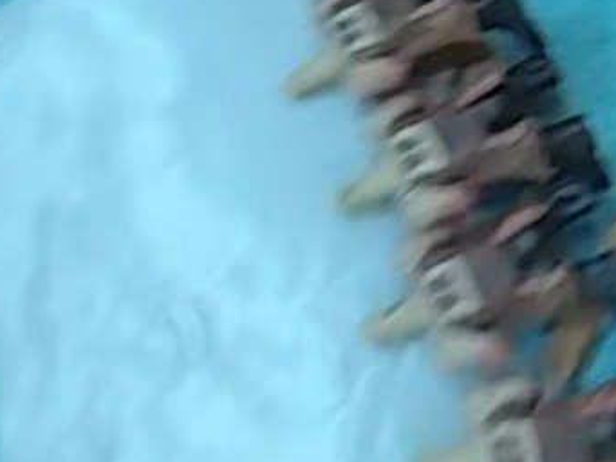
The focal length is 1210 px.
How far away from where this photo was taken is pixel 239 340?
0.286 meters

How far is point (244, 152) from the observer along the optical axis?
0.292 metres

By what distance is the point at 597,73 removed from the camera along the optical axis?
0.300 meters

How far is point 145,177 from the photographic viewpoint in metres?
0.291

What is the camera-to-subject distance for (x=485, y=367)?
268mm

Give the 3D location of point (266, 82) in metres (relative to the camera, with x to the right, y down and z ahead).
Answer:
(-0.010, -0.037, 0.297)

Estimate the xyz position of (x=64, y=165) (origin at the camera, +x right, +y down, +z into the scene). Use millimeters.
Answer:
(-59, -16, 291)

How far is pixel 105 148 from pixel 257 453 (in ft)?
0.265

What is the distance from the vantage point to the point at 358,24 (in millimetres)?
287

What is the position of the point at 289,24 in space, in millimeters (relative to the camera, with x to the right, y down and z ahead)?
(-5, -52, 301)

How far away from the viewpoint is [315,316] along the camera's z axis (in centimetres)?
28.5

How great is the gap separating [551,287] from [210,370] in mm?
81

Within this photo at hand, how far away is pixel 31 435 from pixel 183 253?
0.054 m

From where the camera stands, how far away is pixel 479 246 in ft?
0.900

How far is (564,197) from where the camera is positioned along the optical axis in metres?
0.276

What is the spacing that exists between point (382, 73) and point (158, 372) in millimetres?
87
